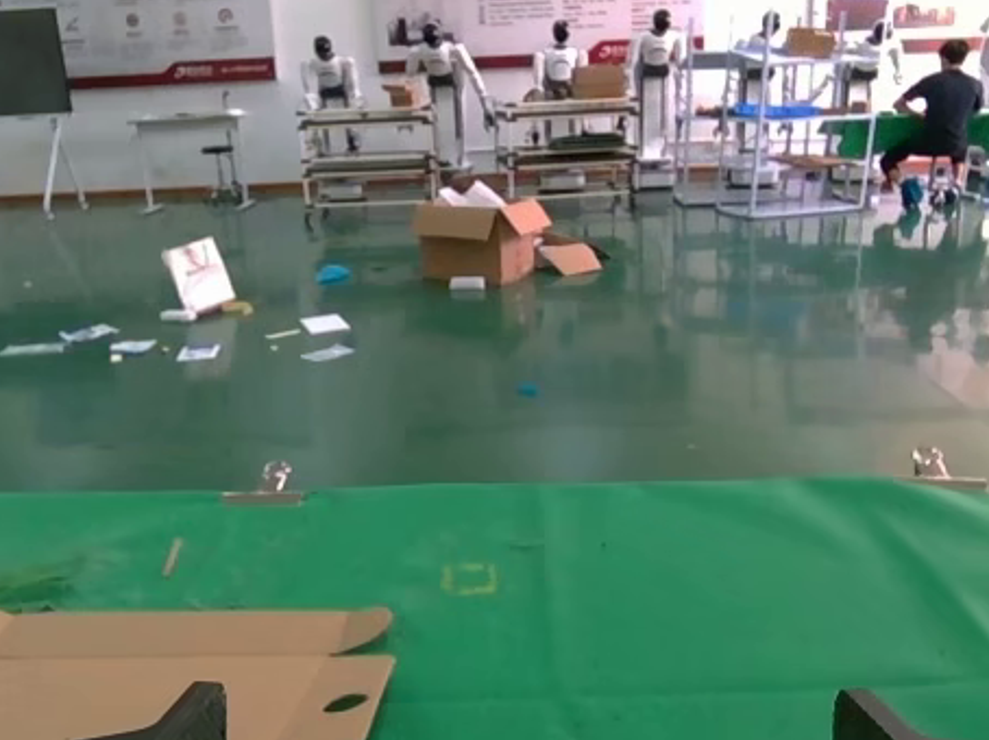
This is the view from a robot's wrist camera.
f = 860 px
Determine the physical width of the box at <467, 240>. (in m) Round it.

Roughly 0.35 m.

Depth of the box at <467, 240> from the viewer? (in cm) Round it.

Roughly 431 cm.

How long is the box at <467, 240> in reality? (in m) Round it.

Roughly 0.59 m.

